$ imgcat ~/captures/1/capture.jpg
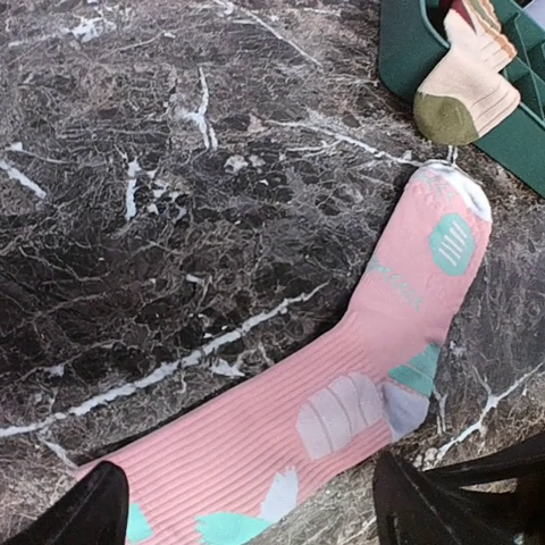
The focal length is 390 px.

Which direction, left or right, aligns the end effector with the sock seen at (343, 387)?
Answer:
Right
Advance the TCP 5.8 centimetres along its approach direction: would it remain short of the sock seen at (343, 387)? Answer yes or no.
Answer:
Yes
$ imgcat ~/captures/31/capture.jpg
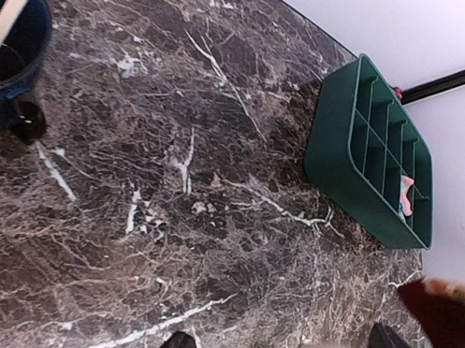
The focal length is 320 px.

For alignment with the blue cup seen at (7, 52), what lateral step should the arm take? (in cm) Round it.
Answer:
22 centimetres left
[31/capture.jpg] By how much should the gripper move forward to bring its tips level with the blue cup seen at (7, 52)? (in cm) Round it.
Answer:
15 centimetres
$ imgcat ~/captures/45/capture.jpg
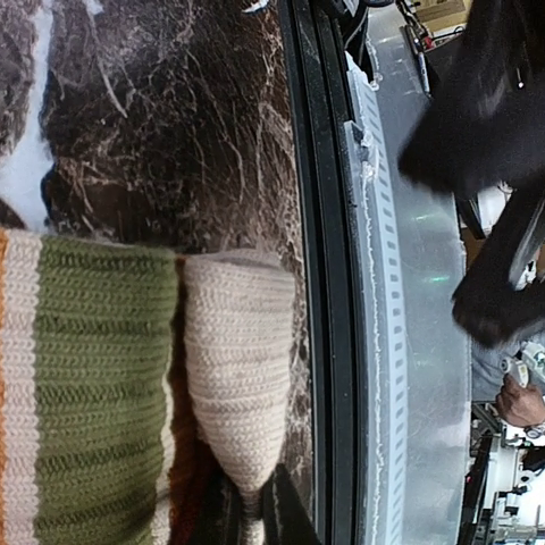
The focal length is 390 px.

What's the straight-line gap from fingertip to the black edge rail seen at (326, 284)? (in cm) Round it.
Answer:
10 centimetres
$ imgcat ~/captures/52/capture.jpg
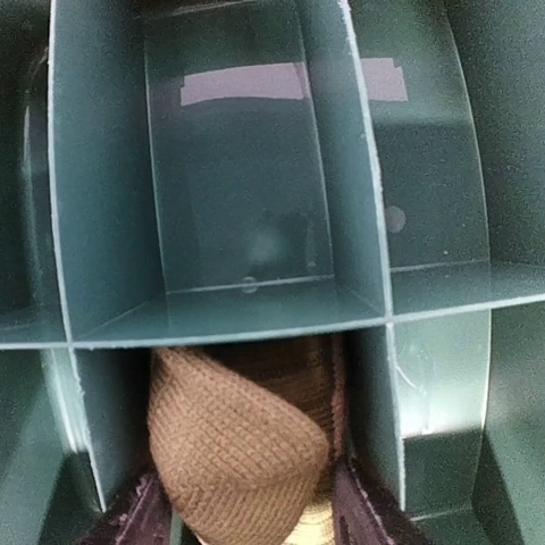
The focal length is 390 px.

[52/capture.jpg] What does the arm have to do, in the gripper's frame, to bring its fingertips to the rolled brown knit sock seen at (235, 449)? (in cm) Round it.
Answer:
0 centimetres left, 2 centimetres up, 1 centimetre back
